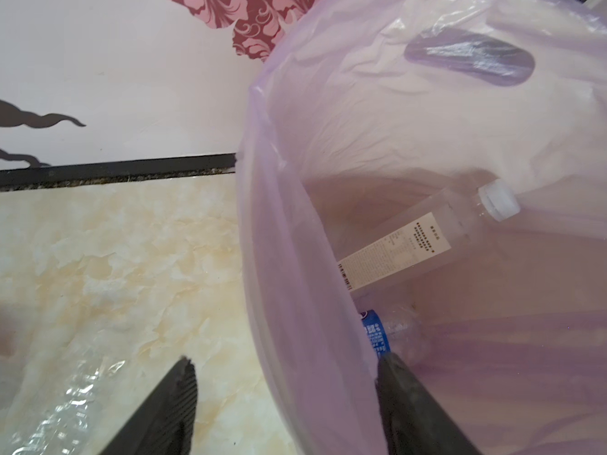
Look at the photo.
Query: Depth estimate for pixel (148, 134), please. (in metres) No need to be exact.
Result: 0.39 m or so.
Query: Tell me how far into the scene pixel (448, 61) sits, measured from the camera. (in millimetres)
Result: Maybe 203 mm.
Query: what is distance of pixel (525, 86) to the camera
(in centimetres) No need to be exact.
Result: It's 21 cm away.
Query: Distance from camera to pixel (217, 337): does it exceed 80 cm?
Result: Nope.
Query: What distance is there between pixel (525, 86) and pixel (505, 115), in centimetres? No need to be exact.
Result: My estimate is 2 cm.
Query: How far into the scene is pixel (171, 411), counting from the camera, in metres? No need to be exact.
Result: 0.08 m from the camera.
